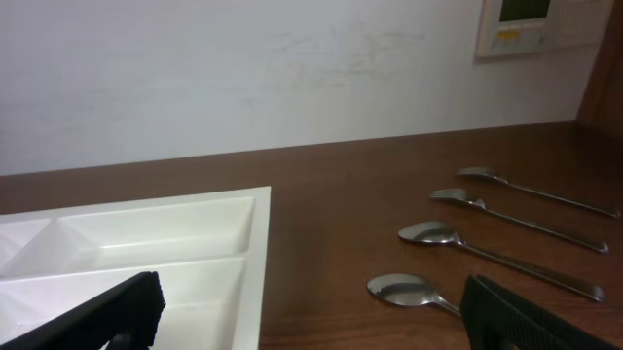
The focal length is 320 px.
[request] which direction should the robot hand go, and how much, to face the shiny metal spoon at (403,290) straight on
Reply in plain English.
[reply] 9 centimeters to the right and 16 centimeters down in the gripper's frame.
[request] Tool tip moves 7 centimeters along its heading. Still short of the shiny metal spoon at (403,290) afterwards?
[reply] Yes.
